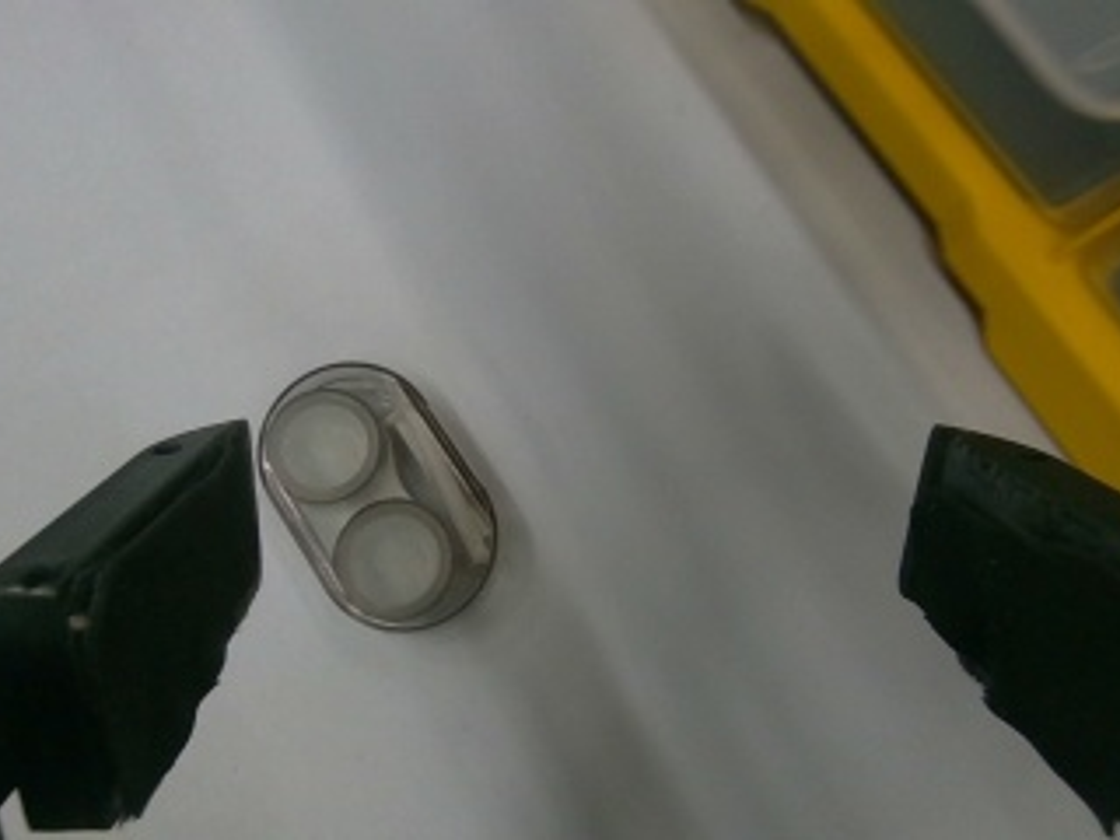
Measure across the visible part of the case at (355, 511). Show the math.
Physical size ≈ 4.1 cm
Endpoints: (301, 548), (455, 445)
Size in pixels = √((455 − 301)² + (548 − 445)²) = 185 px
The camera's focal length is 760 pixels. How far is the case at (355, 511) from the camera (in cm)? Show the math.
Distance from the camera = focal length × physical size ÷ size in pixels = 760 × 4.1 ÷ 185 = 16.8 cm
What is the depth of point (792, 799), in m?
0.17
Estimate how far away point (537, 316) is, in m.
0.20
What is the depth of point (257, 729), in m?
0.17
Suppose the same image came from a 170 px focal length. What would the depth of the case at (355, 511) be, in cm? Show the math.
Distance from the camera = focal length × physical size ÷ size in pixels = 170 × 4.1 ÷ 185 = 3.8 cm
